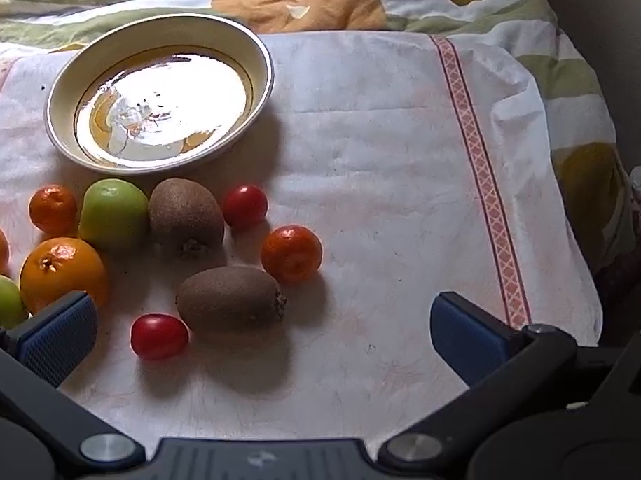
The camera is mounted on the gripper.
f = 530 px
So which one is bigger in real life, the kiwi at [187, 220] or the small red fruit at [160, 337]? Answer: kiwi
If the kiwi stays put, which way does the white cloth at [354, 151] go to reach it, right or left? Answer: left
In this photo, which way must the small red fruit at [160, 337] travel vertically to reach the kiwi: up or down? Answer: up
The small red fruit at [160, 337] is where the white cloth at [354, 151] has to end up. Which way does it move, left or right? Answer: left
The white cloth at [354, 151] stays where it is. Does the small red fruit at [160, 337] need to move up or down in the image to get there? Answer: up
